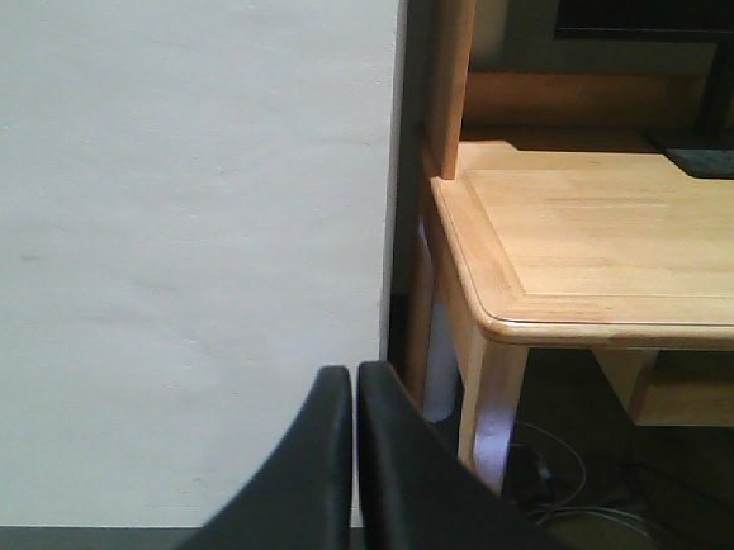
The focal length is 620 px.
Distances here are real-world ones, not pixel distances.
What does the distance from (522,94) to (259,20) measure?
0.432 meters

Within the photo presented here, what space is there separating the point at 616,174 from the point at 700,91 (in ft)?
0.856

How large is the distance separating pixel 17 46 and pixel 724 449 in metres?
1.485

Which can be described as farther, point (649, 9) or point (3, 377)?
point (3, 377)

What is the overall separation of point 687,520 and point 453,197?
0.918 meters

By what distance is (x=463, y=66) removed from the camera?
67.9 cm

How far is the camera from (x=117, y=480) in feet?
3.194

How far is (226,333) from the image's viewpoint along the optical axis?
0.848 meters

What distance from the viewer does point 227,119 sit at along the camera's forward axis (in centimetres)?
70.2

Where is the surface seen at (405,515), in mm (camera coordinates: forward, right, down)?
(71, 4, 27)

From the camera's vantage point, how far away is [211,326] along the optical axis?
841 millimetres

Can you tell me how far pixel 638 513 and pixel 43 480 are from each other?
105.7 centimetres

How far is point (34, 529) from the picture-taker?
1.017 meters

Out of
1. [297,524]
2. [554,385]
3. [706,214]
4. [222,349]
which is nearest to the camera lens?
[297,524]

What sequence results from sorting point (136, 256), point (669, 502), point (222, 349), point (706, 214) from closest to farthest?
point (706, 214), point (136, 256), point (222, 349), point (669, 502)

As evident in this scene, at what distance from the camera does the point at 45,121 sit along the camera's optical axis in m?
0.694

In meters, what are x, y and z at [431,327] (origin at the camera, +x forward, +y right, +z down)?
(0.986, 0.100, 0.082)

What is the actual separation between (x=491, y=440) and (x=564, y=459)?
83.8cm

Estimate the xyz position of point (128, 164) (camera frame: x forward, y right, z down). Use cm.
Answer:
(72.3, -27.8, -12.9)

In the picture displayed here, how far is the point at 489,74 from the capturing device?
0.900m

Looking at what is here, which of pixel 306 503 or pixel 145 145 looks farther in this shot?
pixel 145 145

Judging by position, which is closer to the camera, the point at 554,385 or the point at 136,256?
the point at 136,256

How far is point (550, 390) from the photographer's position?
59.60 inches
